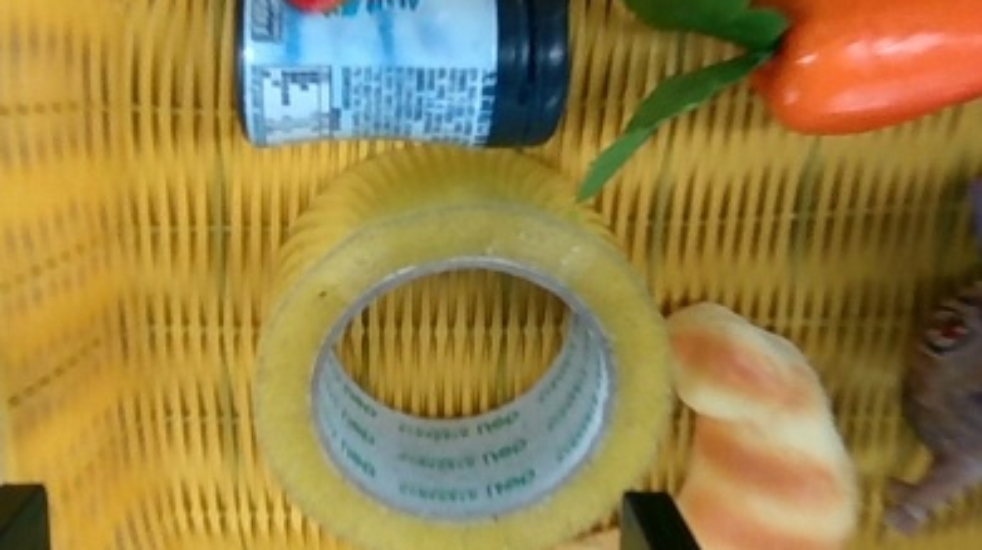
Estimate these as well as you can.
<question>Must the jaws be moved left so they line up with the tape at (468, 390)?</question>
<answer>Nope</answer>
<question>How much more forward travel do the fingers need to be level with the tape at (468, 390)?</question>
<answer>Close to 5.9 inches.</answer>
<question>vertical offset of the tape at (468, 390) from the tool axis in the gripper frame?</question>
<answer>Move 1.3 inches down.</answer>
